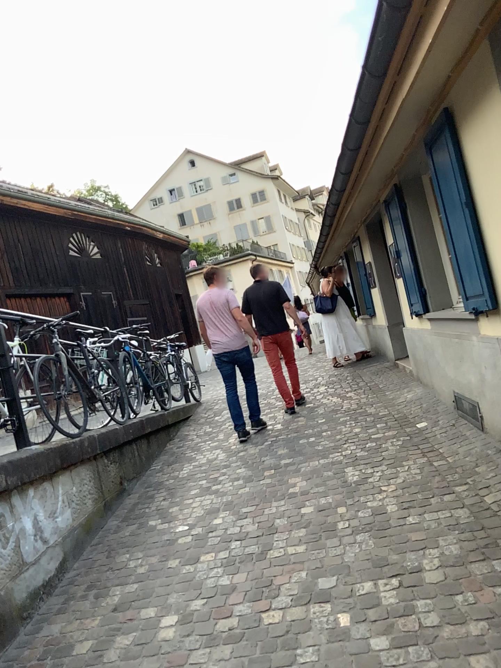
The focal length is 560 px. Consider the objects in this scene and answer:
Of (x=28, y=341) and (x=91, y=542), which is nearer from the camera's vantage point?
(x=91, y=542)

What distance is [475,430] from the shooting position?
173 inches

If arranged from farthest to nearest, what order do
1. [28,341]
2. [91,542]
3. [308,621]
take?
[28,341] → [91,542] → [308,621]

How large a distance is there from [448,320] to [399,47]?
2.17 m

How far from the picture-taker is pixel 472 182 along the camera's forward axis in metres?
3.20

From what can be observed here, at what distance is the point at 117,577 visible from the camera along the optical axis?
333cm

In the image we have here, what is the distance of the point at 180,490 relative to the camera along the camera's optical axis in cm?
460

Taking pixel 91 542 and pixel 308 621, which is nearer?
pixel 308 621

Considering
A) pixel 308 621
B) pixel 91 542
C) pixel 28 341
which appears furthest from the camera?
pixel 28 341

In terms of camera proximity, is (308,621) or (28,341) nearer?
(308,621)

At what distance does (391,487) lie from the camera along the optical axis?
3670 millimetres

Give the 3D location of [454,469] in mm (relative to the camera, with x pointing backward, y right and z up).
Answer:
(-3727, 1359, -923)

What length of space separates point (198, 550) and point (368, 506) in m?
1.09

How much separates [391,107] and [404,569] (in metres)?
2.70

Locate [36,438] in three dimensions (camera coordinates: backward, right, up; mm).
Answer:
(-3814, -1475, -730)

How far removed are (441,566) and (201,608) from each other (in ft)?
3.94

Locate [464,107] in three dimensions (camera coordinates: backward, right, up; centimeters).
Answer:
(-301, 115, 122)

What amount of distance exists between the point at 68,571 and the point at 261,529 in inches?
49.3

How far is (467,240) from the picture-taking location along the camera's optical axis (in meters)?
3.52

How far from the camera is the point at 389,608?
2.44 metres

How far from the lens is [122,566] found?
136 inches

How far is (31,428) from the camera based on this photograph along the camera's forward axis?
391 centimetres

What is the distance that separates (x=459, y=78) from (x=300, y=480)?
2.88 m
